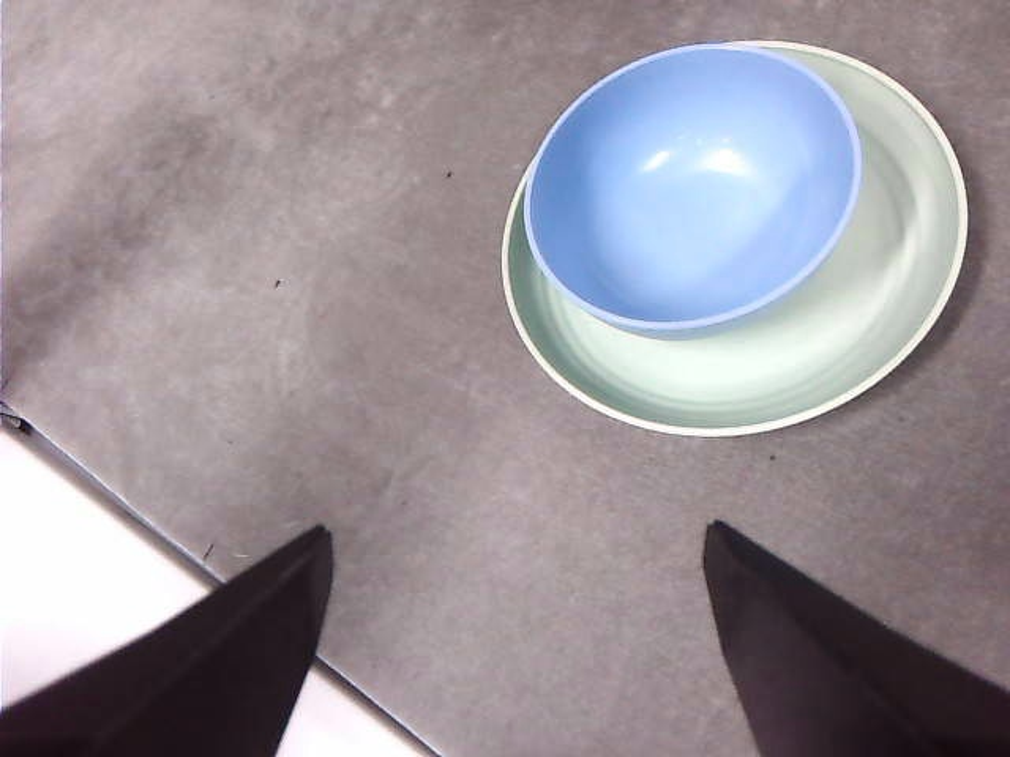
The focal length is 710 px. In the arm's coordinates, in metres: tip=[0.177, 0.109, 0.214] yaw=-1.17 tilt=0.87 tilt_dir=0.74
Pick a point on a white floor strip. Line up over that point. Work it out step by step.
White floor strip: pixel (95, 570)
Going straight down, the gripper lands at: (692, 641)
Gap right in the image ~ -0.319 m
Gap up in the image ~ 0.043 m
Image right, in the arm's axes = (cos(yaw), sin(yaw)) = (cos(-1.17), sin(-1.17)) = (0.390, -0.921)
Image up, in the arm's axes = (-sin(yaw), cos(yaw)) = (0.921, 0.390)
Move = gap right * image right + gap up * image up = -0.319 * (0.390, -0.921) + 0.043 * (0.921, 0.390) = (-0.085, 0.311) m
New position = tip + move = (0.177, 0.109) + (-0.085, 0.311) = (0.092, 0.420) m
Distance to move = sqrt((-0.085)**2 + 0.311**2) = 0.322 m
Lined up before moving (within 0.02 m)? 0.322 >= 0.02, so no
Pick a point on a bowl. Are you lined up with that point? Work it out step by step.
Bowl: pixel (695, 180)
Going straight down, the gripper lands at: (692, 641)
Gap right in the image ~ 0.024 m
Gap up in the image ~ 0.218 m
Image right, in the arm's axes = (cos(yaw), sin(yaw)) = (cos(-1.17), sin(-1.17)) = (0.390, -0.921)
Image up, in the arm's axes = (-sin(yaw), cos(yaw)) = (0.921, 0.390)
Move = gap right * image right + gap up * image up = 0.024 * (0.390, -0.921) + 0.218 * (0.921, 0.390) = (0.210, 0.063) m
New position = tip + move = (0.177, 0.109) + (0.210, 0.063) = (0.387, 0.172) m
Distance to move = sqrt(0.210**2 + 0.063**2) = 0.219 m
Lined up (within 0.02 m)? 0.219 >= 0.02, so no
